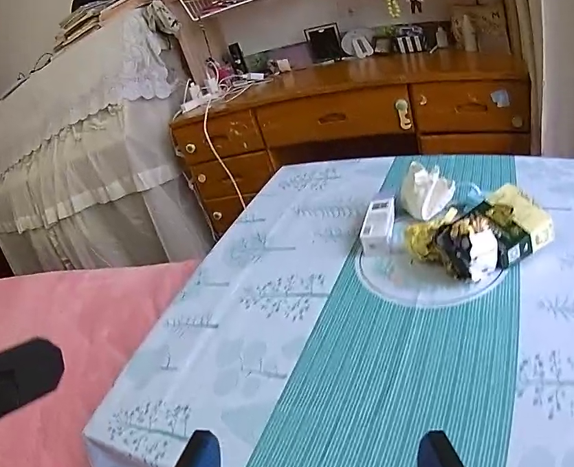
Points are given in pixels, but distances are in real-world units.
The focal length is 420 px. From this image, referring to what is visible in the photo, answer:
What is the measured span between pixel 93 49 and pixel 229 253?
121.8 centimetres

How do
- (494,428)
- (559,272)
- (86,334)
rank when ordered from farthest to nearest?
(86,334) → (559,272) → (494,428)

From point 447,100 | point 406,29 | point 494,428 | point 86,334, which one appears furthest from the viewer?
point 406,29

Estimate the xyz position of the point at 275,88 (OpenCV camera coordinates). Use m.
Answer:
(-0.041, -0.447, 1.240)

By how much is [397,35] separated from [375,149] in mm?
483

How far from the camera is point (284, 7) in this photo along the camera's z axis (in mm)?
1358

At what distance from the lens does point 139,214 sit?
145.0 cm

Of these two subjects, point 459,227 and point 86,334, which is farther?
point 86,334

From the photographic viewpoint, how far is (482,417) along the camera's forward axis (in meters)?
0.282

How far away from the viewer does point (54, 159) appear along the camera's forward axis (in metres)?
1.473

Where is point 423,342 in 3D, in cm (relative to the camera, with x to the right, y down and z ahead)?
(12.6, 9.8, 36.5)

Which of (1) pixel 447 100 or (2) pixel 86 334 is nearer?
(2) pixel 86 334

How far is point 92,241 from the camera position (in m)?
1.559

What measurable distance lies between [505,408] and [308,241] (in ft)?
1.121

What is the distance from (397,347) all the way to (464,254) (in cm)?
11.3

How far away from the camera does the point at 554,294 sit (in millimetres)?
362

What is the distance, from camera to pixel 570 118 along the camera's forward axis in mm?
772

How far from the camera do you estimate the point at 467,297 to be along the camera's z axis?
39.6 cm

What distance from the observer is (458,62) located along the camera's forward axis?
103.0 centimetres

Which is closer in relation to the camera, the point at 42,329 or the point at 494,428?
the point at 494,428

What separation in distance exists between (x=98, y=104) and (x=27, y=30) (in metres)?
1.044

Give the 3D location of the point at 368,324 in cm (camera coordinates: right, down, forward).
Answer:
(8.1, 9.0, 40.7)

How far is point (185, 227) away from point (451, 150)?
3.022ft
